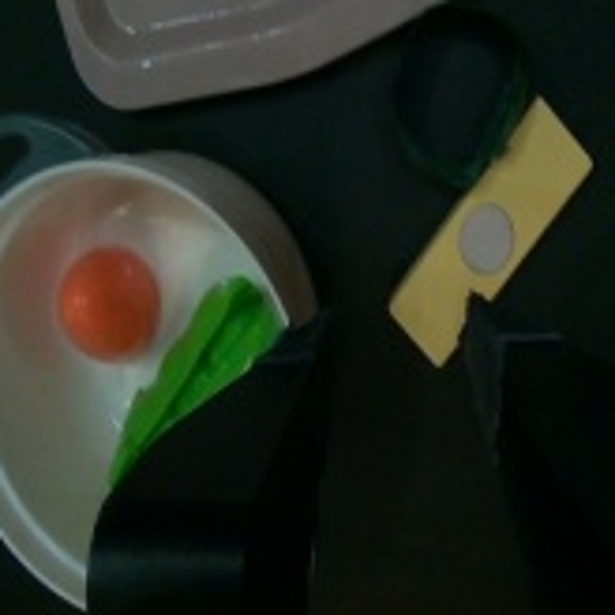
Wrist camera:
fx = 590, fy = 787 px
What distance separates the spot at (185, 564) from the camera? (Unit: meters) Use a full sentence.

In this image, the depth of the spot at (185, 564) is roughly 0.073 meters.

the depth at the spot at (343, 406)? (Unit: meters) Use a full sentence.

The z-distance from the camera to the spot at (343, 406) is 0.263 meters.

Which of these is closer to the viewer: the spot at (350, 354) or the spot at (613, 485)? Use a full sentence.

From the camera's viewpoint, the closer of the spot at (350, 354) and the spot at (613, 485) is the spot at (613, 485).

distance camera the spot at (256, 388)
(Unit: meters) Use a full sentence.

The spot at (256, 388) appears at a camera distance of 0.105 meters.

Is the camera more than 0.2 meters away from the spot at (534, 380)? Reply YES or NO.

NO

